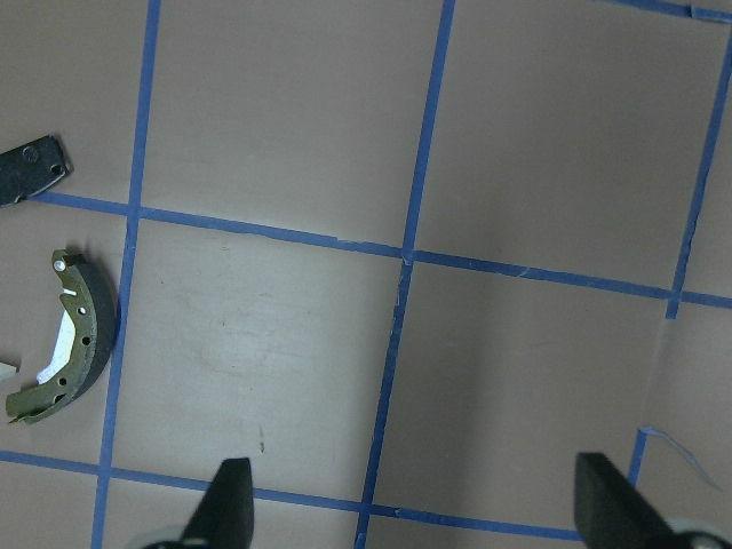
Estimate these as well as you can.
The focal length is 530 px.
What's the depth of the point at [177, 261] in this frame? A rough figure will do.
Answer: 459 mm
What's the depth of the point at [245, 53] in this frame? A rough figure will do.
Answer: 440 mm
What's the depth of the point at [204, 144] in this frame? A rough figure will do.
Answer: 448 mm
What's the depth of the point at [92, 312] in this frame? A rough figure will do.
Answer: 438 mm
What's the depth of the point at [563, 303] in this frame? A rough figure will do.
Answer: 472 mm
What's the depth of the point at [488, 165] in this frame? A rough figure will do.
Answer: 456 mm
What's the depth to the point at [90, 278]? A rough figure will do.
Answer: 444 mm
